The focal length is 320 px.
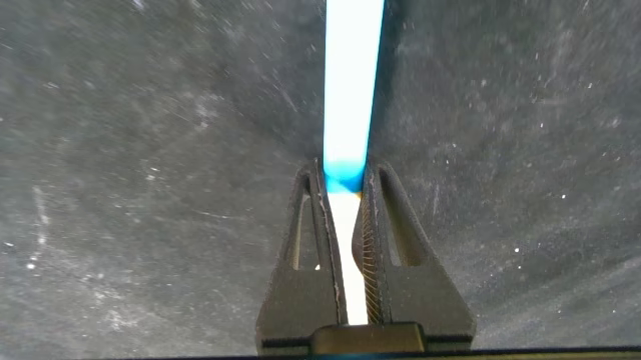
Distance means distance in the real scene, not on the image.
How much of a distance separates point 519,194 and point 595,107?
42 millimetres

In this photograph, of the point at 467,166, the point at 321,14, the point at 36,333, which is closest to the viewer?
the point at 321,14

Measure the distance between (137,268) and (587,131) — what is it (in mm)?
210

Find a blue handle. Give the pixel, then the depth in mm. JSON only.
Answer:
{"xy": [353, 91], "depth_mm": 100}

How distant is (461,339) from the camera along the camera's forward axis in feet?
0.246

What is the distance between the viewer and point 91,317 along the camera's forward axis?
0.186 m

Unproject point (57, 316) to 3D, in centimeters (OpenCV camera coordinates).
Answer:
(-14.8, 8.0, 18.5)

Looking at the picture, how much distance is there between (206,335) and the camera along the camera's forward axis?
0.647ft

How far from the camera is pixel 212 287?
0.172 meters

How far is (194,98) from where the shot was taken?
11.6cm

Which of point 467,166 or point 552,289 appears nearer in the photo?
point 467,166

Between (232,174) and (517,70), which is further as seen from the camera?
(232,174)

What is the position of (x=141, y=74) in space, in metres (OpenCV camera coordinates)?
(-0.060, -0.036, 0.111)

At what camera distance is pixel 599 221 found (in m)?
0.149

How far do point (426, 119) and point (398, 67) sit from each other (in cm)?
2.3

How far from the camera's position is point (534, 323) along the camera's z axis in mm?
192

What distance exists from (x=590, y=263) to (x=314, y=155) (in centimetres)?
15.5

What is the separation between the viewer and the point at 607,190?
0.140 metres
